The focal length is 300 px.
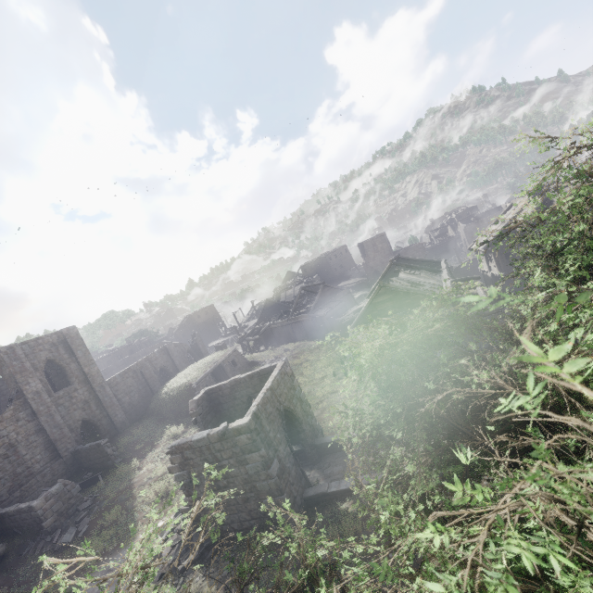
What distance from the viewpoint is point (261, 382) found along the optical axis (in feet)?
56.7

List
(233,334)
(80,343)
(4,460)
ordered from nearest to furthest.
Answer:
(4,460), (80,343), (233,334)

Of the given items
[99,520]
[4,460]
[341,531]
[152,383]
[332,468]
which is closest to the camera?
[341,531]

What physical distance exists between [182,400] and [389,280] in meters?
28.2

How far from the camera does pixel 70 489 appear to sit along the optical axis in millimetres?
18062

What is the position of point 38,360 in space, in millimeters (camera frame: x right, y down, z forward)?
(-21064, 5257, 24203)

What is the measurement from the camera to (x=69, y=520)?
56.2 feet

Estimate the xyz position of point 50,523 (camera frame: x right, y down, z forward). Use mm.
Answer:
(-13871, 12774, 16719)

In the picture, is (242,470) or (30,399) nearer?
(242,470)

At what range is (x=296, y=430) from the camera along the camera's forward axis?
15.3 metres

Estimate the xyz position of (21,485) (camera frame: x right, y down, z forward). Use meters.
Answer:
(-19.02, 13.06, 20.53)

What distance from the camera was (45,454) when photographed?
22.3 meters

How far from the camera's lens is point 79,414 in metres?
25.3

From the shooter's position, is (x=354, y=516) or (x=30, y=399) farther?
(x=30, y=399)

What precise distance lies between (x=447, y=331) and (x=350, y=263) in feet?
236

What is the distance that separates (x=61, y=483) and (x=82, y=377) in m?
11.0

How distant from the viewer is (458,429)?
3379mm

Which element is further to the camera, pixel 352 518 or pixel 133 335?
pixel 133 335

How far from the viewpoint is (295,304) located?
142ft

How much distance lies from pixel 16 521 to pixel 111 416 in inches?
405

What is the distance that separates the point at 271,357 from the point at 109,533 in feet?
72.1

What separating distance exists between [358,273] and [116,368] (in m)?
50.4

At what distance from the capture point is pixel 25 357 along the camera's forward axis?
2330 centimetres
